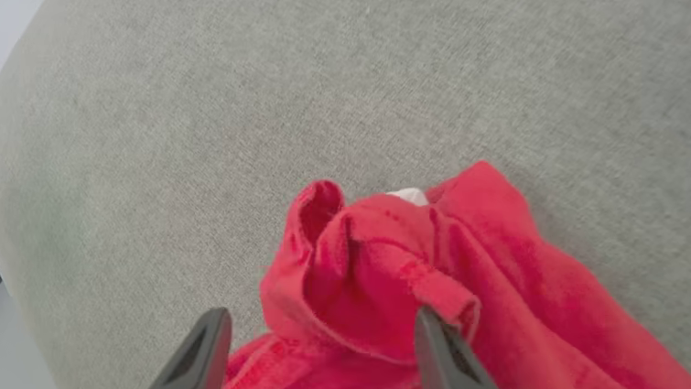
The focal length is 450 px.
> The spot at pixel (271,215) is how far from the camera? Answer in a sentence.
The distance between the lens and the spot at pixel (271,215) is 208 mm.
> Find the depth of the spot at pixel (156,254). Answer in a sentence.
Looking through the camera, the spot at pixel (156,254) is about 237 mm away.
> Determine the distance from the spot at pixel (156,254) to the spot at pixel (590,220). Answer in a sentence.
The actual distance between the spot at pixel (156,254) and the spot at pixel (590,220) is close to 204 mm.
